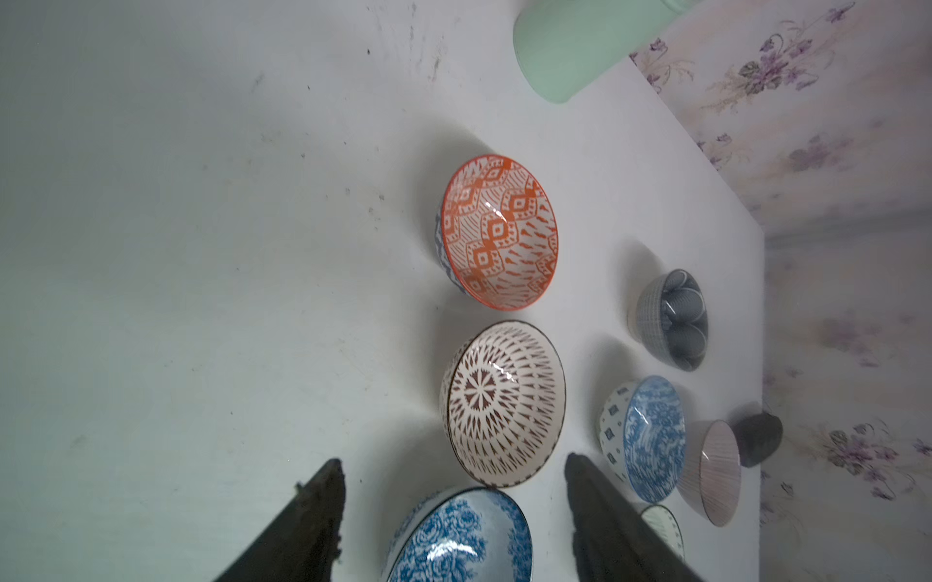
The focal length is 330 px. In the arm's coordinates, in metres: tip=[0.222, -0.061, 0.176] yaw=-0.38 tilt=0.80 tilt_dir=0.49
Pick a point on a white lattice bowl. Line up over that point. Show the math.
White lattice bowl: at (503, 391)
Going straight down, the gripper lands at: (332, 386)
Gap right in the picture ~ 0.142 m
Gap up in the picture ~ -0.014 m
Picture right, in the arm's axes = (cos(yaw), sin(yaw)) = (cos(-0.38), sin(-0.38)) = (0.929, -0.371)
Picture up, in the arm's axes = (-sin(yaw), cos(yaw)) = (0.371, 0.929)
Move = gap right * picture right + gap up * picture up = 0.142 * (0.929, -0.371) + (-0.014) * (0.371, 0.929) = (0.127, -0.066) m
New position = tip + move = (0.222, -0.061) + (0.127, -0.066) = (0.349, -0.127) m
Length of the move = sqrt(0.127**2 + (-0.066)**2) = 0.143 m
Lined up before moving (within 0.02 m)? 0.143 >= 0.02, so no
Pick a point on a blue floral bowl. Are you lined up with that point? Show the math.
Blue floral bowl: at (464, 534)
Going straight down, the gripper lands at: (332, 386)
Gap right in the picture ~ 0.103 m
Gap up in the picture ~ -0.117 m
Picture right, in the arm's axes = (cos(yaw), sin(yaw)) = (cos(-0.38), sin(-0.38)) = (0.929, -0.371)
Picture up, in the arm's axes = (-sin(yaw), cos(yaw)) = (0.371, 0.929)
Move = gap right * picture right + gap up * picture up = 0.103 * (0.929, -0.371) + (-0.117) * (0.371, 0.929) = (0.052, -0.147) m
New position = tip + move = (0.222, -0.061) + (0.052, -0.147) = (0.274, -0.208) m
Length of the move = sqrt(0.052**2 + (-0.147)**2) = 0.156 m
Lined up (within 0.02 m)? 0.156 >= 0.02, so no
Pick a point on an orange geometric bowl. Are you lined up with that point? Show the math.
Orange geometric bowl: at (496, 223)
Going straight down, the gripper lands at: (332, 386)
Gap right in the picture ~ 0.139 m
Gap up in the picture ~ 0.131 m
Picture right, in the arm's axes = (cos(yaw), sin(yaw)) = (cos(-0.38), sin(-0.38)) = (0.929, -0.371)
Picture up, in the arm's axes = (-sin(yaw), cos(yaw)) = (0.371, 0.929)
Move = gap right * picture right + gap up * picture up = 0.139 * (0.929, -0.371) + 0.131 * (0.371, 0.929) = (0.178, 0.070) m
New position = tip + move = (0.222, -0.061) + (0.178, 0.070) = (0.400, 0.009) m
Length of the move = sqrt(0.178**2 + 0.070**2) = 0.191 m
Lined up (within 0.02 m)? 0.191 >= 0.02, so no
